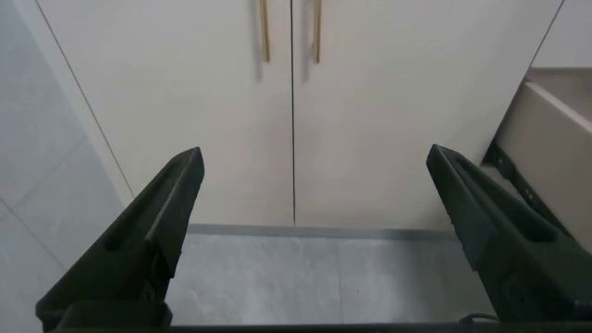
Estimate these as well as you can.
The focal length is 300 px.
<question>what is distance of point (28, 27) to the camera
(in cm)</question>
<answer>50.5cm.</answer>
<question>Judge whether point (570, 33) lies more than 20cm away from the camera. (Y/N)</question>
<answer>Y.</answer>
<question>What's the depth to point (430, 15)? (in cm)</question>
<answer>47.6cm.</answer>
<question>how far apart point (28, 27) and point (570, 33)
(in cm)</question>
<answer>89.9cm.</answer>
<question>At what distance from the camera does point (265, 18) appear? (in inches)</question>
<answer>18.2in.</answer>
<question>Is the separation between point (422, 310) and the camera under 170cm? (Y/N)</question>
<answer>Y.</answer>
